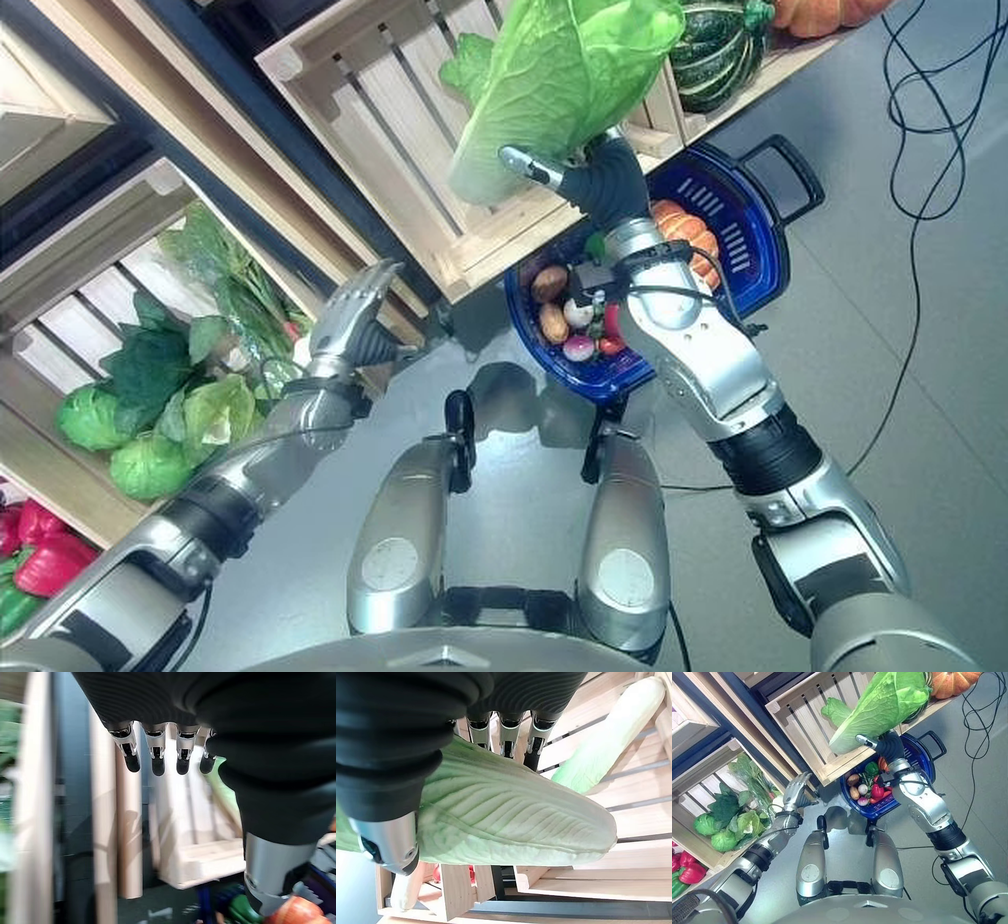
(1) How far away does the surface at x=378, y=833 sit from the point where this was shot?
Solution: About 2.5 inches from the camera.
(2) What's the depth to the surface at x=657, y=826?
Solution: Around 15.2 inches.
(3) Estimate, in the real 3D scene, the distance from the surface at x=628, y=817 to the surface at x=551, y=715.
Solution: Estimated: 17.3 inches.
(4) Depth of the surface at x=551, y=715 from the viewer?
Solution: 4.2 inches.
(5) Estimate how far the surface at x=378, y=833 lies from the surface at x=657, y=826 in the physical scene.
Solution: The distance is about 21.0 inches.
